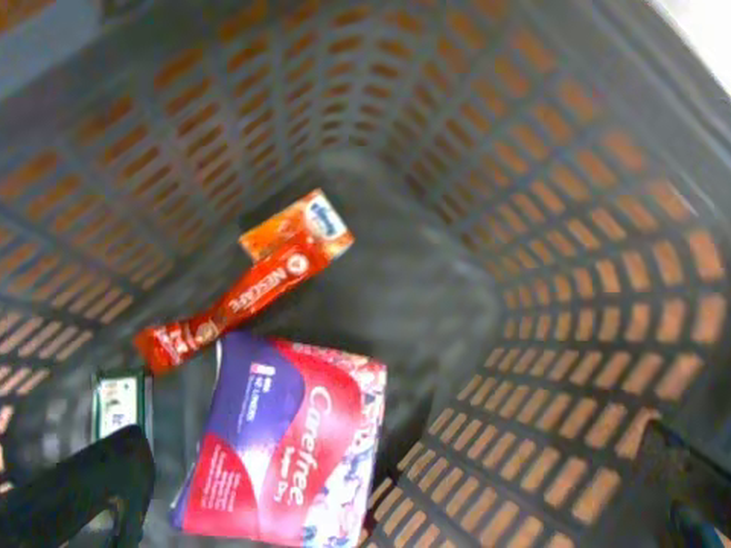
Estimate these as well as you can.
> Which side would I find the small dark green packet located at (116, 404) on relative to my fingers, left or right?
Easy: left.
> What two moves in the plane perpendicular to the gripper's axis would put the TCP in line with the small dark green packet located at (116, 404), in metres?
You'd move 0.20 m left and 0.16 m down.
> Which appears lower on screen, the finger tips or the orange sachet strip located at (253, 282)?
In the 2D image, the finger tips appear lower than the orange sachet strip located at (253, 282).
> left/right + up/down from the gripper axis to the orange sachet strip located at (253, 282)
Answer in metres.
Shift 0.11 m left and 0.09 m down.
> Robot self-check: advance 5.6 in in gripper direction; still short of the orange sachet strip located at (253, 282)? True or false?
true
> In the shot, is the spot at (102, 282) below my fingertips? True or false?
False.
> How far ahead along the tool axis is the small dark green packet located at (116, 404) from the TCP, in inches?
8 in from the fingertips.
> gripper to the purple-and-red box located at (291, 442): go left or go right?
It's left for the purple-and-red box located at (291, 442).
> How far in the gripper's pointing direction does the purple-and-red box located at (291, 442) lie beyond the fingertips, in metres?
Looks like 0.18 m.
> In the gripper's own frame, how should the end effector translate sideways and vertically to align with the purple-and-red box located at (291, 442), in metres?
You'd move 0.07 m left and 0.17 m down.
